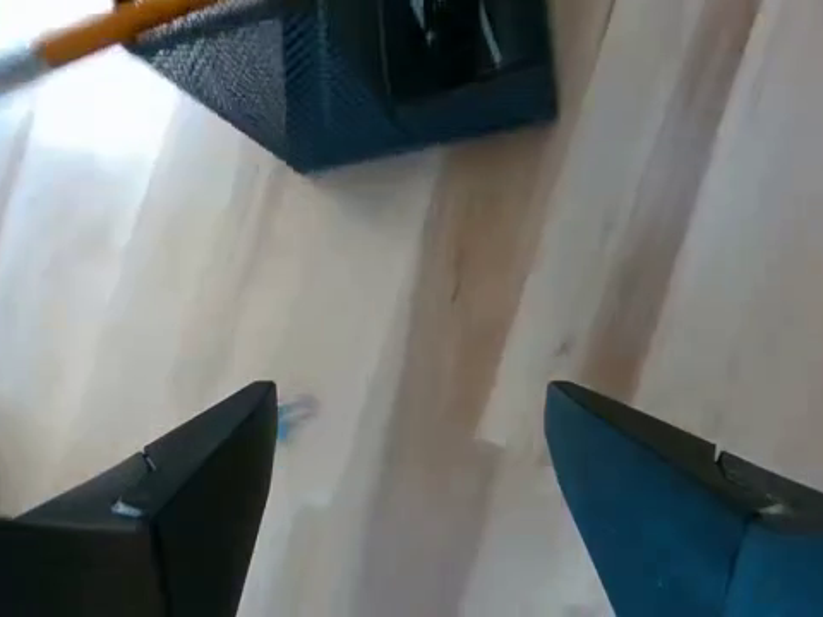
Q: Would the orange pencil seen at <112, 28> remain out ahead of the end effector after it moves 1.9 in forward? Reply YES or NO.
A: YES
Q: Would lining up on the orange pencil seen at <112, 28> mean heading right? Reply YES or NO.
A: NO
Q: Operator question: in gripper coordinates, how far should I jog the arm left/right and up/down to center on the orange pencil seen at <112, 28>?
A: left: 3.4 in, up: 3.1 in
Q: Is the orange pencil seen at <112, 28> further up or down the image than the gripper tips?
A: up
